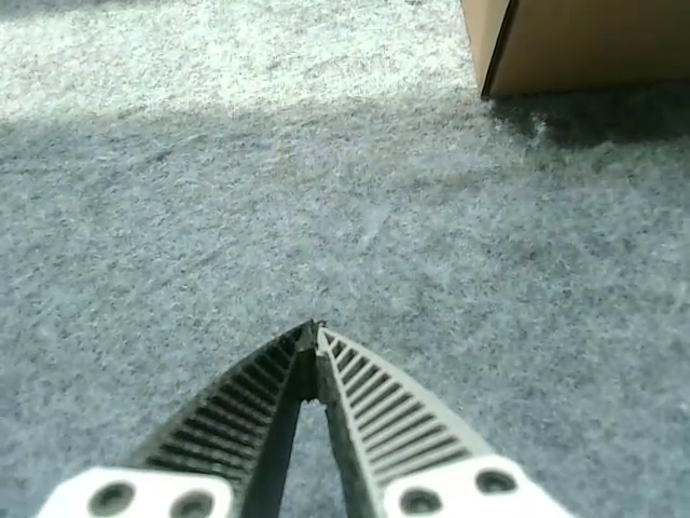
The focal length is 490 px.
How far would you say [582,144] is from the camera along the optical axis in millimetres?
179

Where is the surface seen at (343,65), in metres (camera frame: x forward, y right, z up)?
(0.200, 0.000, 0.079)

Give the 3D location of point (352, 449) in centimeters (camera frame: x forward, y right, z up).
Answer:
(8.8, 0.1, -3.4)

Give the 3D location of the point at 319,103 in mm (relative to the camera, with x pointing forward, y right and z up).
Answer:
(195, -10, 62)

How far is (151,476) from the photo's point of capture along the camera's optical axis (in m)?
0.074

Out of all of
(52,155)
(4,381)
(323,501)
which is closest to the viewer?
(323,501)

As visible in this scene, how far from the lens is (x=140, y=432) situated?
15.6 cm

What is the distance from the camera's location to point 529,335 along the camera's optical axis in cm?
15.7

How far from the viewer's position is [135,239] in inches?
7.11

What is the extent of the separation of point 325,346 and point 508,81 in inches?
4.93

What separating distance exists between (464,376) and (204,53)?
0.550 ft

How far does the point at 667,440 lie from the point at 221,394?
0.131 m

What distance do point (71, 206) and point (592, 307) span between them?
0.191 m

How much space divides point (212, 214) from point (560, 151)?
13.0cm

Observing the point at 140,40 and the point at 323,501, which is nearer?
the point at 323,501

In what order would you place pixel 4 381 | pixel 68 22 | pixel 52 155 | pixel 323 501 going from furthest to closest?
pixel 68 22 > pixel 52 155 > pixel 4 381 > pixel 323 501

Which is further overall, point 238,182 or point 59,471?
point 238,182

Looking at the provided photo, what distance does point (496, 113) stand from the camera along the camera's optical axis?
187mm

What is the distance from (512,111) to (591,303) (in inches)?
3.05

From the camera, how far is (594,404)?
0.487 ft

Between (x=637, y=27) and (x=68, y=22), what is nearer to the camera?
(x=637, y=27)

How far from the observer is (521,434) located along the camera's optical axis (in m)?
0.147

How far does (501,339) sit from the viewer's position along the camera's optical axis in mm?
157
